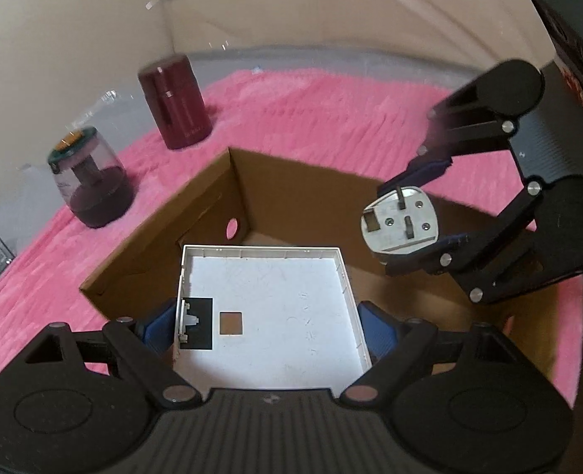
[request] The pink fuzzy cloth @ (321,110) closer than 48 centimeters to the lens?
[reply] nope
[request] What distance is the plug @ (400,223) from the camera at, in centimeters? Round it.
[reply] The plug @ (400,223) sits about 19 centimeters away.
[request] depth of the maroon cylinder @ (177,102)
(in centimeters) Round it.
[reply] 55 centimeters, roughly.
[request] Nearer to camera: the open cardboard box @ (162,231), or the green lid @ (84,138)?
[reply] That's the open cardboard box.
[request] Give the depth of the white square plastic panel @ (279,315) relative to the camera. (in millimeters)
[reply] Close to 145 millimeters.
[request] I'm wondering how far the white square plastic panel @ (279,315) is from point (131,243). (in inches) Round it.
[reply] Looks like 6 inches.
